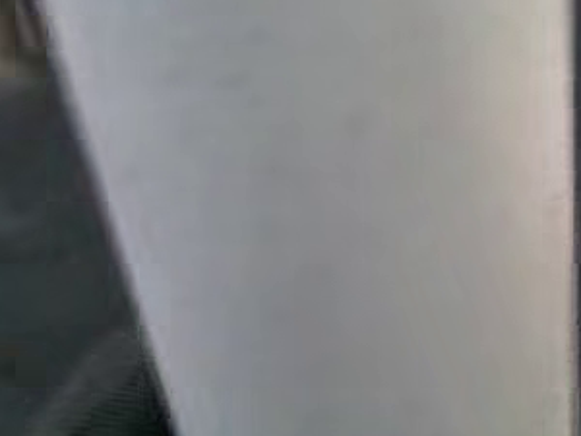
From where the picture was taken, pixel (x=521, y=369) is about 0.063 meters away.
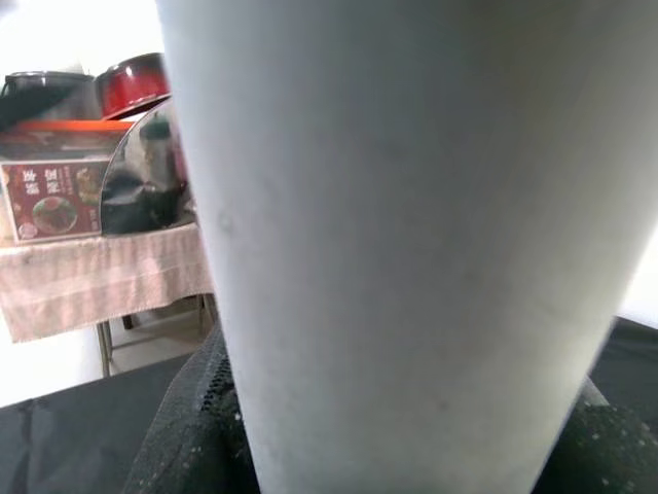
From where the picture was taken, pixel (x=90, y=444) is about 0.387 meters away.
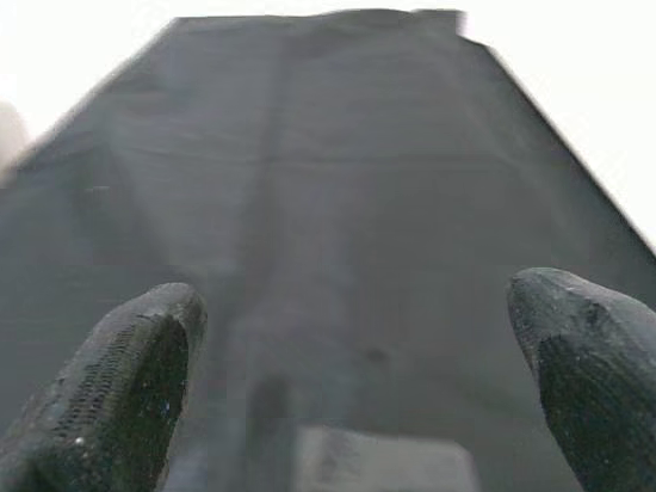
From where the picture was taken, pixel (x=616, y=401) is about 0.067 meters away.
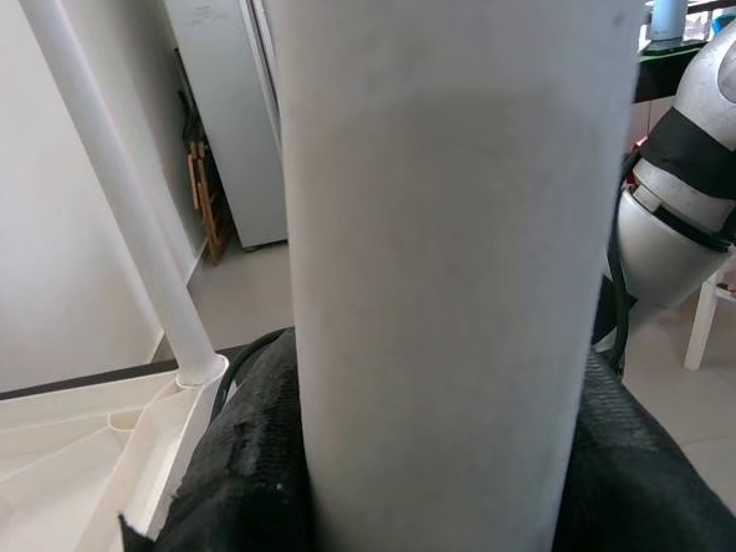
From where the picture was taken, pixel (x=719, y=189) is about 0.234 meters away.
